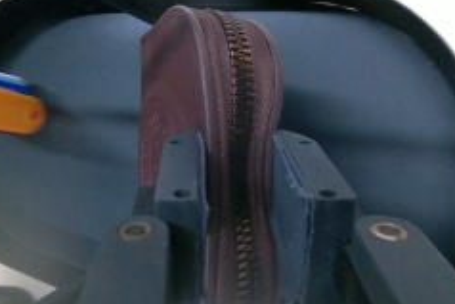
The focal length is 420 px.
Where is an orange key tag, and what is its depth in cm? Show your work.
Position in the image: (2, 109)
Endpoints: (1, 131), (5, 91)
Apparent span = √((5 - 1)² + (131 - 91)²) = 40 px
True span ≈ 2.2 cm
Depth = focal length · true span / apparent span = 420 · 2.2 / 40 = 23.1 cm
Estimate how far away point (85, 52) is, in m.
0.245
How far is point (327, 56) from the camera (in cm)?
17.9
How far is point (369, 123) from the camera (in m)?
0.169
